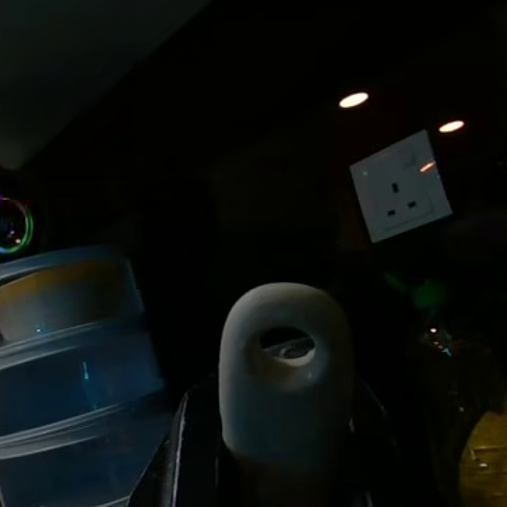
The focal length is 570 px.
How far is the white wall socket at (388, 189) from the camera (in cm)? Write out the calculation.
Real size ≈ 8.4 cm
Edge pixels: (357, 200), (438, 173)
Size in the image = √((438 - 357)² + (200 - 173)²) = 85 px
Depth = focal length · real size / size in the image = 570 · 8.4 / 85 = 56.3 cm
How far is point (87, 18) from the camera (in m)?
0.56
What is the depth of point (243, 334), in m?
0.07
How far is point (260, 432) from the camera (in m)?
0.07
